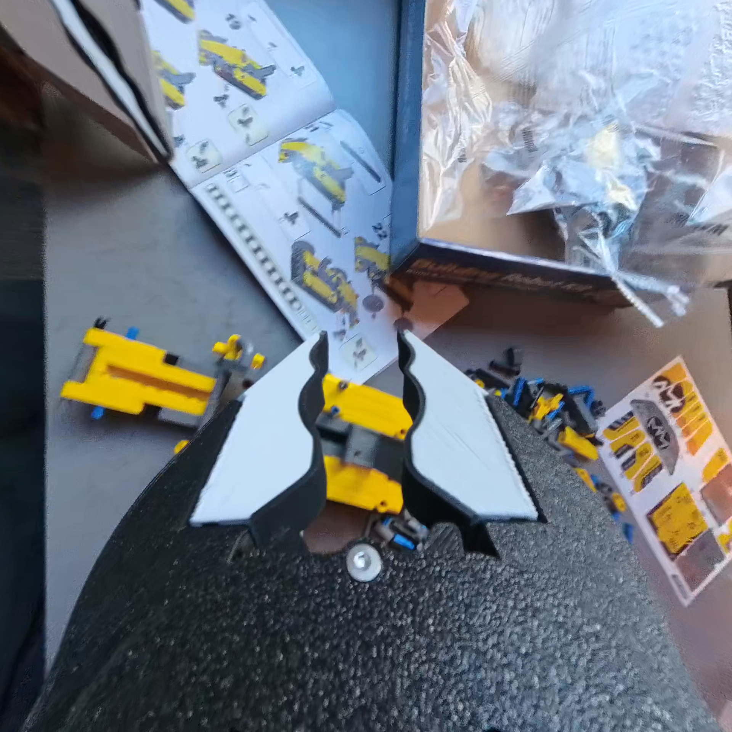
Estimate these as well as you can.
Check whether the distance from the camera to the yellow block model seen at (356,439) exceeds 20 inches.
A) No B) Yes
A) No
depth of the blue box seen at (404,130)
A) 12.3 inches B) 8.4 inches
B) 8.4 inches
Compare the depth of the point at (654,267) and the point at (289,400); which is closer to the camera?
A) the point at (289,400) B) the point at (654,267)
A) the point at (289,400)
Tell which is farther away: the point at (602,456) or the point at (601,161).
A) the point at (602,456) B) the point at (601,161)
A) the point at (602,456)
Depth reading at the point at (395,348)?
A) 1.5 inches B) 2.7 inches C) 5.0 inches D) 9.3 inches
D) 9.3 inches
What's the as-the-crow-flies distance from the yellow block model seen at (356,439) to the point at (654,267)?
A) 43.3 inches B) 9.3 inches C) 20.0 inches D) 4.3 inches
B) 9.3 inches
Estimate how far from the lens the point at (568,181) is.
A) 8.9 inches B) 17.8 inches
A) 8.9 inches
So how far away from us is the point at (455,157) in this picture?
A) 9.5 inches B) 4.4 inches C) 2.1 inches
A) 9.5 inches
